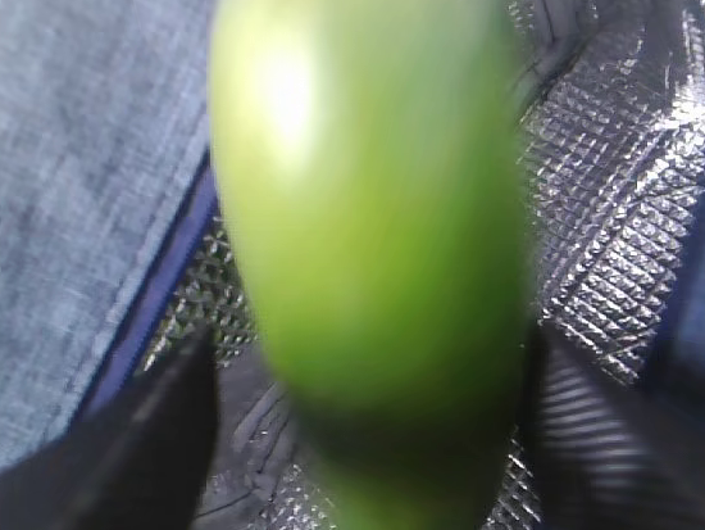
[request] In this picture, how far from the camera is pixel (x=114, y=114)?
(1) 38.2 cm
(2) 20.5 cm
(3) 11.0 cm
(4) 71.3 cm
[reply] (3)
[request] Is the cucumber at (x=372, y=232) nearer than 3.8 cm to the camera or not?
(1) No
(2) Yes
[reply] (1)
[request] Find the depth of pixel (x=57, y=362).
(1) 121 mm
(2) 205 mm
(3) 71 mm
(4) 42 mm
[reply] (1)
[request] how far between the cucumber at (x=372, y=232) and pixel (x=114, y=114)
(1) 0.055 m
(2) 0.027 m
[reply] (1)
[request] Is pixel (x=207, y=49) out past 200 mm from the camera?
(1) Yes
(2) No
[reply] (2)
